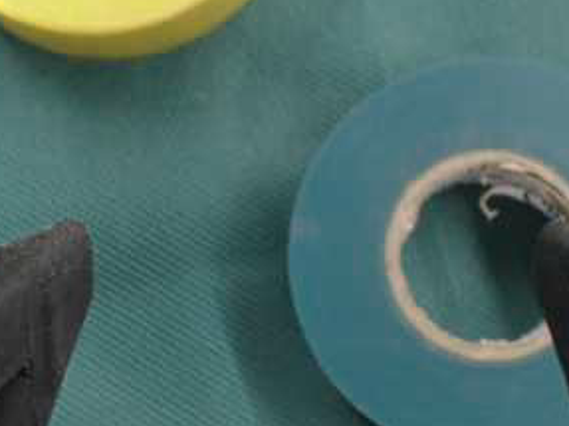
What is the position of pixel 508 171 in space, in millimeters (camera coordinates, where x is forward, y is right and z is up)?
(225, 40, 7)

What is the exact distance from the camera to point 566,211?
224 mm

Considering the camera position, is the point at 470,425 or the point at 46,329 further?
the point at 470,425

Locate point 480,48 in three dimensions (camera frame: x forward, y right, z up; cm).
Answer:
(24.4, 3.8, 3.2)

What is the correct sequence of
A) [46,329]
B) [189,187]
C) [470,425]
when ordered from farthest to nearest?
[189,187]
[470,425]
[46,329]

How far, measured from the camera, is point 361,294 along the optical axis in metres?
0.22

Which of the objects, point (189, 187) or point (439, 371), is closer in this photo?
point (439, 371)

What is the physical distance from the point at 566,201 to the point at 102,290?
0.09 meters

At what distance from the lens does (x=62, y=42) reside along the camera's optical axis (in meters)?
0.24

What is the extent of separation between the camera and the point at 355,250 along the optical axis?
0.22 metres

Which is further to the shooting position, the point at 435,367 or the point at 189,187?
the point at 189,187

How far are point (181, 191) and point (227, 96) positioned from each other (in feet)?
0.07

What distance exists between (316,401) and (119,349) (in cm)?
3.8

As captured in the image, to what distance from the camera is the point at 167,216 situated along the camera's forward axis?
0.24m

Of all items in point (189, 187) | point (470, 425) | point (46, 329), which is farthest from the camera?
point (189, 187)

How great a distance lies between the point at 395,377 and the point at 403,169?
0.121ft

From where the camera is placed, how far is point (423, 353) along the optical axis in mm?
220

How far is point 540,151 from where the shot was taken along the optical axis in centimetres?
22.4

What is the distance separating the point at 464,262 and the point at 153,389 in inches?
2.48

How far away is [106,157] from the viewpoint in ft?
0.80

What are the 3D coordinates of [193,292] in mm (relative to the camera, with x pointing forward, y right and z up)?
(239, -17, -15)

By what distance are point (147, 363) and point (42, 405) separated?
9.0 centimetres

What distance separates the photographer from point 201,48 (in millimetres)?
246
